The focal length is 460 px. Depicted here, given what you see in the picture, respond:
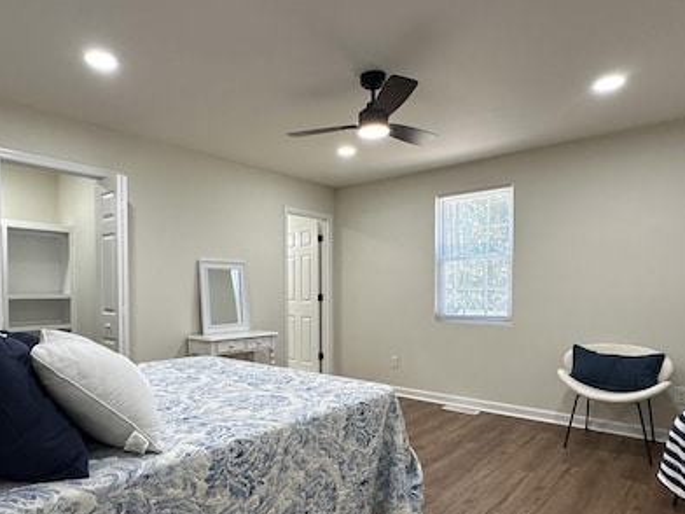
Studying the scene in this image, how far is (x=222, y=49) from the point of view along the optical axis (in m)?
2.55

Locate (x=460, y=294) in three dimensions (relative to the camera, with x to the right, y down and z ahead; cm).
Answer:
(122, 43, 494)

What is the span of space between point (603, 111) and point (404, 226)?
219 cm

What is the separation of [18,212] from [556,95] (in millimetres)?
4924

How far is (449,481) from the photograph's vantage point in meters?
2.85

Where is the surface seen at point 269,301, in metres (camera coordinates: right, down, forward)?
(-0.81, 0.51, 4.94)

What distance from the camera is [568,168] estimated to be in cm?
431

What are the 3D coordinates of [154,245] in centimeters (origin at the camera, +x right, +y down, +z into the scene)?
(-166, -8, 391)

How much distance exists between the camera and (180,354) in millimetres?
4069

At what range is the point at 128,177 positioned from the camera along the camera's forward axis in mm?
3768

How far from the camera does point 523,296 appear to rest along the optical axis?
446cm

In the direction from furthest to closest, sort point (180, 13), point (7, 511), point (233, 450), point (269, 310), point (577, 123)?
1. point (269, 310)
2. point (577, 123)
3. point (180, 13)
4. point (233, 450)
5. point (7, 511)

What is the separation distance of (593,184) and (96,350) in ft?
13.6

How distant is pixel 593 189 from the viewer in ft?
13.7

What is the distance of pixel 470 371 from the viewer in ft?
15.5

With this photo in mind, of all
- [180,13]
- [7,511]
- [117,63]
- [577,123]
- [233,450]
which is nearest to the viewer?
[7,511]

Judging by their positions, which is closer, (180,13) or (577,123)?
(180,13)

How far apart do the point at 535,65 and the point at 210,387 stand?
8.35 feet

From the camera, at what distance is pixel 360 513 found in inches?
74.5

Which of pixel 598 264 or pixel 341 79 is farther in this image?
pixel 598 264

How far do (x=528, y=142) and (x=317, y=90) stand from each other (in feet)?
7.08

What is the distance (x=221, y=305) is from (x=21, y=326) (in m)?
2.03

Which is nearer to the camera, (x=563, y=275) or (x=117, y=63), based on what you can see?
(x=117, y=63)
